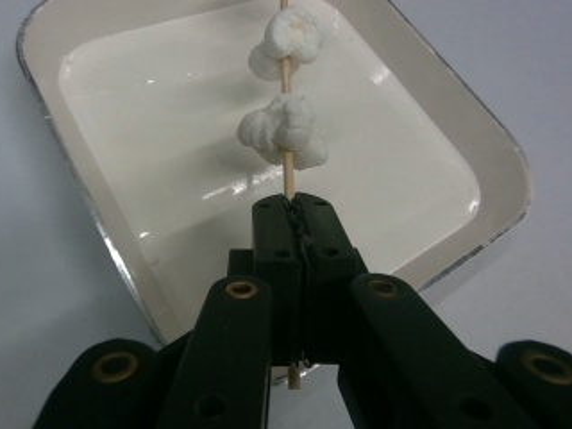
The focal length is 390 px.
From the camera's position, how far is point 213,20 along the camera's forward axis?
169 millimetres

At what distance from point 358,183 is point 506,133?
0.205 feet

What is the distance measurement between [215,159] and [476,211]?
0.104m

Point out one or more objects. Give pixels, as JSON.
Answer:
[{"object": "thin wooden skewer", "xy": [286, 174]}]

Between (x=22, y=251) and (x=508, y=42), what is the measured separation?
25.2 cm

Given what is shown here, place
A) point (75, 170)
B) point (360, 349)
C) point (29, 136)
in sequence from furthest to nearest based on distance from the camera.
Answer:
point (29, 136) → point (75, 170) → point (360, 349)

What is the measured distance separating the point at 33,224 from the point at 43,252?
0.035ft

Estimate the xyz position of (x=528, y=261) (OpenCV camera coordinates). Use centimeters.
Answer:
(9.5, 1.9, 16.1)

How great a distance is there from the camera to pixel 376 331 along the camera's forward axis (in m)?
0.062

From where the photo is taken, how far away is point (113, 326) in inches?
4.34

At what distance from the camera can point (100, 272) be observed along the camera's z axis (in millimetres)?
116

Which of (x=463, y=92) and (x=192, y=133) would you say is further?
(x=463, y=92)

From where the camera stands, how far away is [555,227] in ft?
0.565

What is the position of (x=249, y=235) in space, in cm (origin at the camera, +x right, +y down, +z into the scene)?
(-1.3, 0.7, 13.2)

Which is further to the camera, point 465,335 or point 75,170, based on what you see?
point 465,335

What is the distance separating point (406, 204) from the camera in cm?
15.4

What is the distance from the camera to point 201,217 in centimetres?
13.0

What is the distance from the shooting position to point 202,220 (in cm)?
13.0
